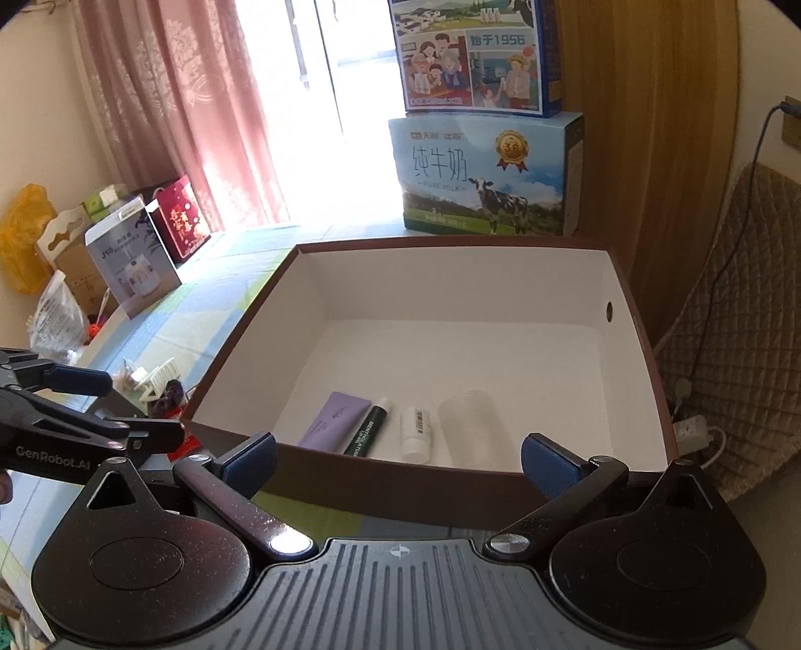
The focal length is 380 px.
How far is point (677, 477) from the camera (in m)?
0.068
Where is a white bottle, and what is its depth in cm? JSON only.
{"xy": [415, 427], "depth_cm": 32.4}
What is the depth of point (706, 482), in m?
0.064
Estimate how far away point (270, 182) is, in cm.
149.7
